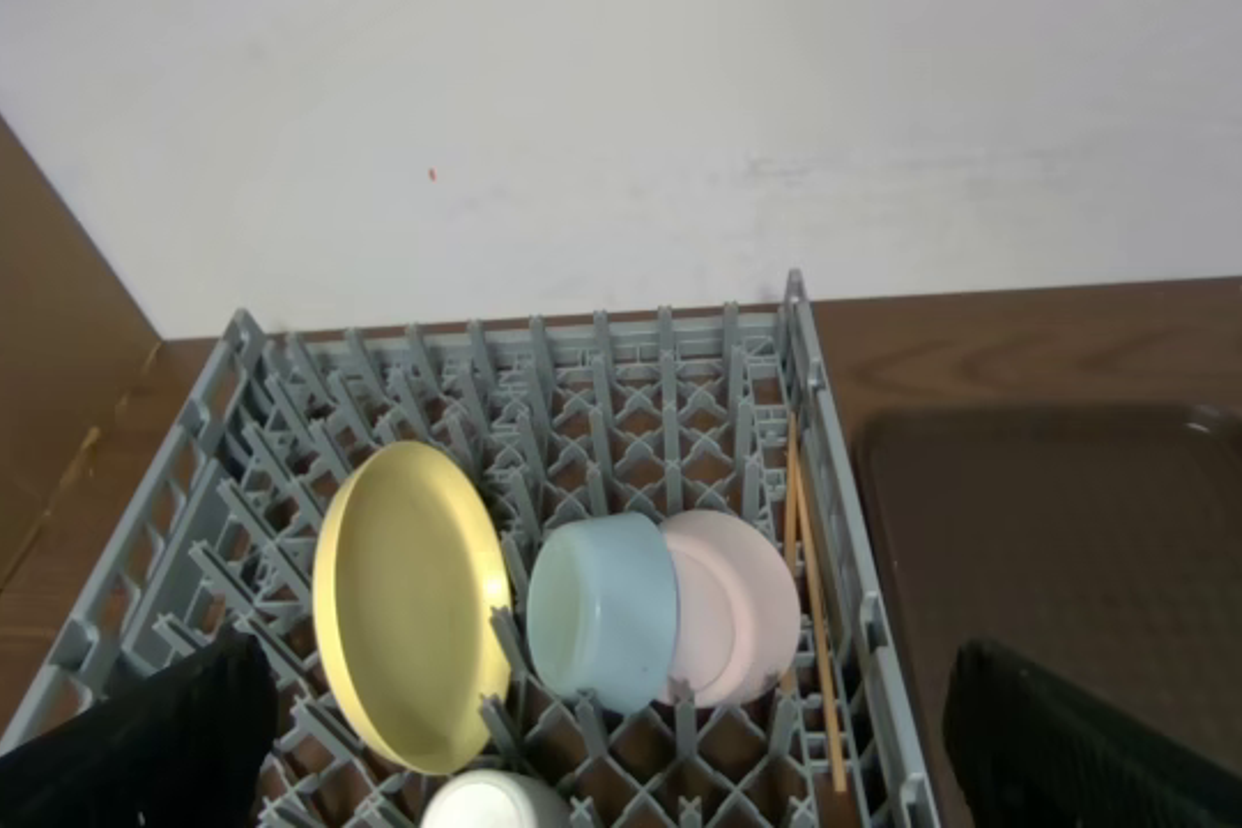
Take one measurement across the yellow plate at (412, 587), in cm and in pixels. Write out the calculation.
Physical span ≈ 17.5 cm
Edge pixels: (411, 442), (411, 767)
Span in the image = 767 − 442 = 325 px
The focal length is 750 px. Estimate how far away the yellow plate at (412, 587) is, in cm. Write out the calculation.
Depth = focal length × physical span / span in the image = 750 × 17.5 / 325 = 40.4 cm
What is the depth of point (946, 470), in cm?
57.8
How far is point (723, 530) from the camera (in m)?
0.43
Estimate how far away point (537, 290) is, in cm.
73.6
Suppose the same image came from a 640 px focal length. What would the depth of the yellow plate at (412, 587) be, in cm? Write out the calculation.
Depth = focal length × physical span / span in the image = 640 × 17.5 / 325 = 34.5 cm
